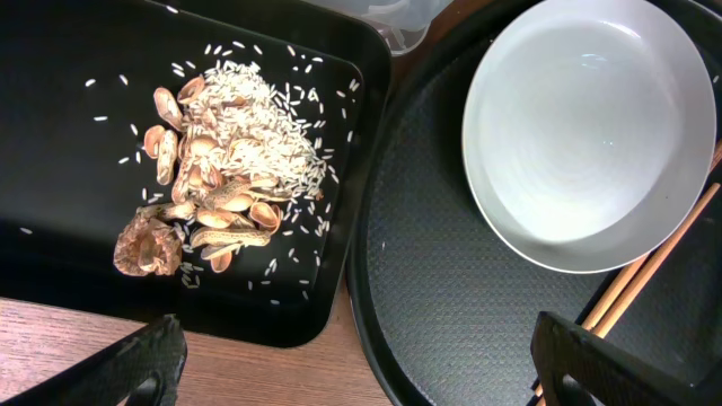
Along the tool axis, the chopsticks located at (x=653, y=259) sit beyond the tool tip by 6.3 inches.
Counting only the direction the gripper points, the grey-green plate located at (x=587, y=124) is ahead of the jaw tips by 7.5 inches.
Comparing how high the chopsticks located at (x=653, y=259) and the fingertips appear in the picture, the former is higher.
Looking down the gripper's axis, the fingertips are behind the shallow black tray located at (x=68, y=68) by 6.2 inches.
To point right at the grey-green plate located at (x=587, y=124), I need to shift 6.4 inches right and 0.3 inches up.
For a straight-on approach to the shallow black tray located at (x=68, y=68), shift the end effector 6.8 inches left and 2.0 inches up.
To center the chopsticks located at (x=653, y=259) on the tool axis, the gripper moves 8.8 inches right and 3.5 inches down.
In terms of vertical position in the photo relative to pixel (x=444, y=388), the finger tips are further up.
